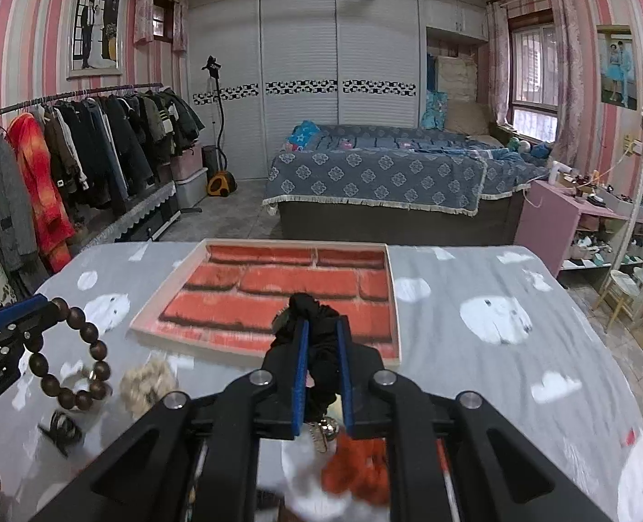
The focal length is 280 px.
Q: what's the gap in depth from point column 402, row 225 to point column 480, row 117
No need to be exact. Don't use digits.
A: One hundred sixteen centimetres.
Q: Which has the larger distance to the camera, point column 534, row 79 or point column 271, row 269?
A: Point column 534, row 79.
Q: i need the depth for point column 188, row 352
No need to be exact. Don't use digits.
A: Thirty centimetres.
